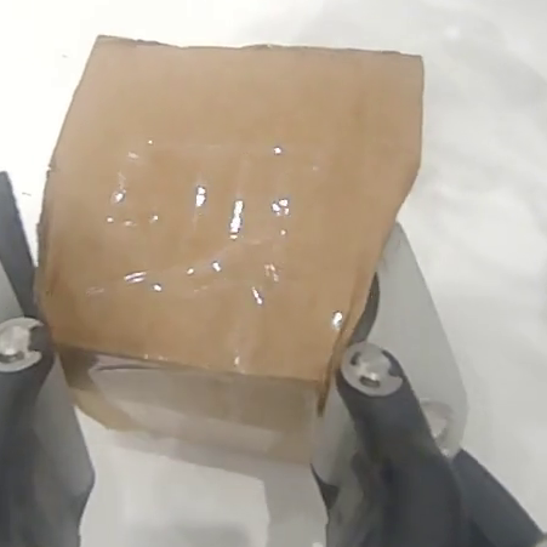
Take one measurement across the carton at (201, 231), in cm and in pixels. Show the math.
True size: about 6.8 cm
Endpoints: (42, 203), (376, 263)
Apparent size = sqrt((376 - 42)^2 + (263 - 203)^2) = 339 px
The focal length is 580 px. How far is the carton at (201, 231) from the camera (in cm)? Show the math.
Depth = focal length * true size / apparent size = 580 * 6.8 / 339 = 11.6 cm
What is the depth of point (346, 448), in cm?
8.7
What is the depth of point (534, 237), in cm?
20.0
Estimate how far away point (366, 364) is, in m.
0.092
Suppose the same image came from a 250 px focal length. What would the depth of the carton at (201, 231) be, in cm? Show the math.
Depth = focal length * true size / apparent size = 250 * 6.8 / 339 = 5.0 cm
